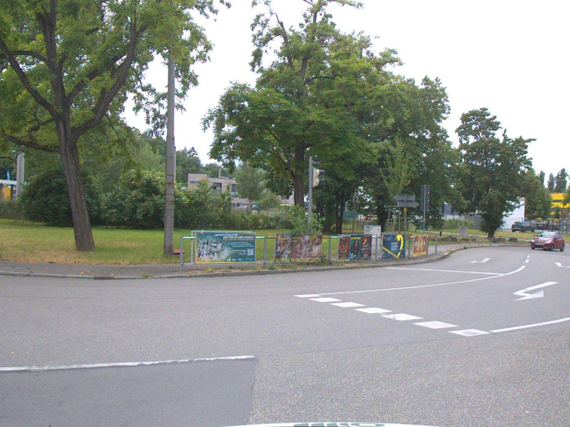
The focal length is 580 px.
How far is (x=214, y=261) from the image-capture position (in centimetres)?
1713

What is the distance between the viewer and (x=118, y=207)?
1487 inches

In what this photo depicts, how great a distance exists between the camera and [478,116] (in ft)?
183

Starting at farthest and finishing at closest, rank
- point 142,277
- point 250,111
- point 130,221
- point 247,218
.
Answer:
point 247,218, point 130,221, point 250,111, point 142,277

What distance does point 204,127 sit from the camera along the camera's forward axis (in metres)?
23.2

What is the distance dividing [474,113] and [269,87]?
37438 millimetres

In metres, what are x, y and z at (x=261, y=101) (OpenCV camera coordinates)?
(-0.92, -4.23, 22.82)

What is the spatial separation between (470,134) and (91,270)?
47.6m

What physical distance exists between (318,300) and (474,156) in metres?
46.4

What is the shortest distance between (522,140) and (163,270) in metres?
43.9

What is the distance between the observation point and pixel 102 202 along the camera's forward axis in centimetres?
4022

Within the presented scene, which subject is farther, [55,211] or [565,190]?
[565,190]

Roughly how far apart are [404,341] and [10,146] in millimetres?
21358

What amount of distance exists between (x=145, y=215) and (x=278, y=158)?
15.0 m

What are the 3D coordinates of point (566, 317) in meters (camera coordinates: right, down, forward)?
(4.61, 1.62, 9.23)

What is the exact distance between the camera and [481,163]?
56148 millimetres

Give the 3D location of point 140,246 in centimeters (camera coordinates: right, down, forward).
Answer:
(-565, 123, 2274)

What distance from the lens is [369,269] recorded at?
61.5 ft

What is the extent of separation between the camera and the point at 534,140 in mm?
51999

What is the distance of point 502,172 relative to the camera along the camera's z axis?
5237cm

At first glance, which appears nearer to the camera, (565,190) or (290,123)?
(290,123)

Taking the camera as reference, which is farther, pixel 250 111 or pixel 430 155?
pixel 430 155

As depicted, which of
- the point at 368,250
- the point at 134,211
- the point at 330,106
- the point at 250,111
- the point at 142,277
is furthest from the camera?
the point at 134,211
